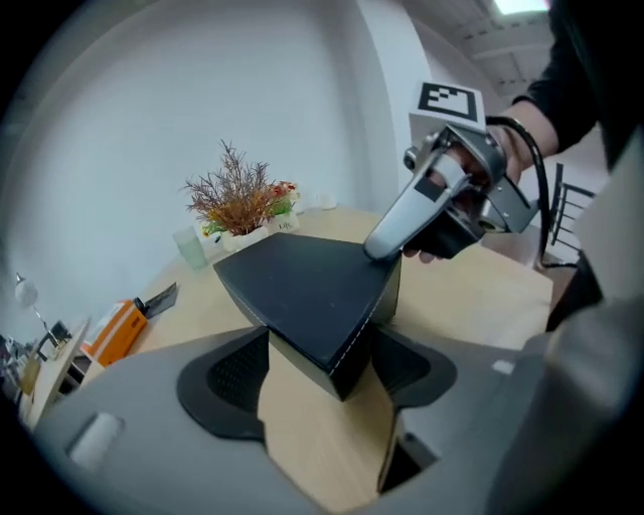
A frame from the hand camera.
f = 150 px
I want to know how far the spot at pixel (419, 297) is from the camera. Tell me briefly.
That's 20.7 centimetres.
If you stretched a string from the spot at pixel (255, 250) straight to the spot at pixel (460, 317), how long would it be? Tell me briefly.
Close to 27.3 centimetres.
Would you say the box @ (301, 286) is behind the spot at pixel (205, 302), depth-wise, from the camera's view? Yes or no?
No.
